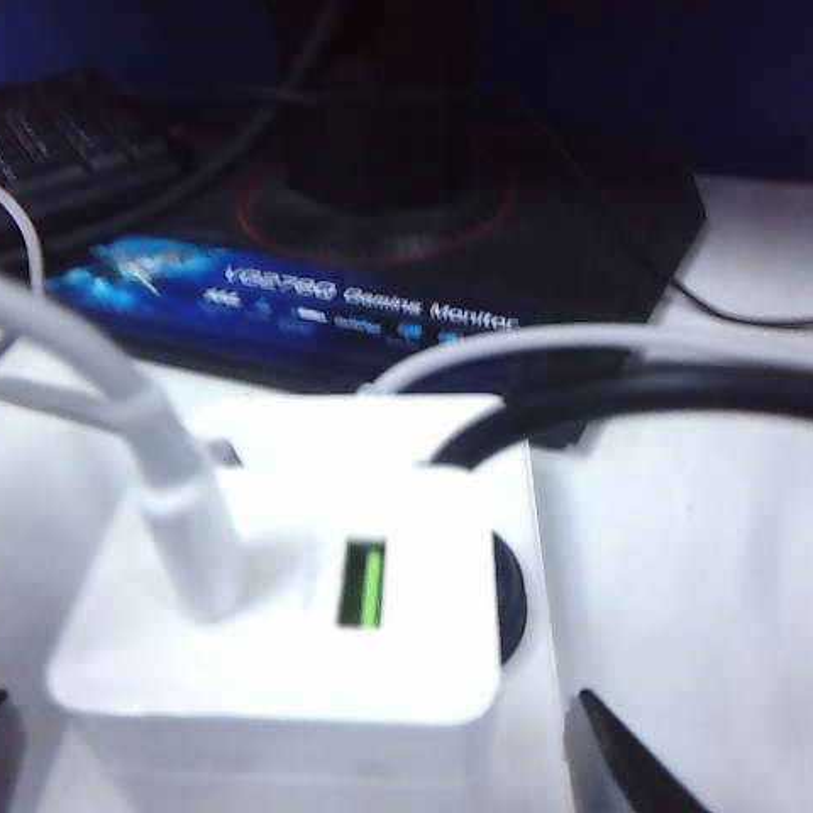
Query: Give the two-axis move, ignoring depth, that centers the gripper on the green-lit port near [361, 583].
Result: Move 8mm to the right and 25mm up to align with the green-lit port near [361, 583].
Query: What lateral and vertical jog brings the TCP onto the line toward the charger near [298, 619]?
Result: 2mm to the right and 24mm up in the gripper frame.
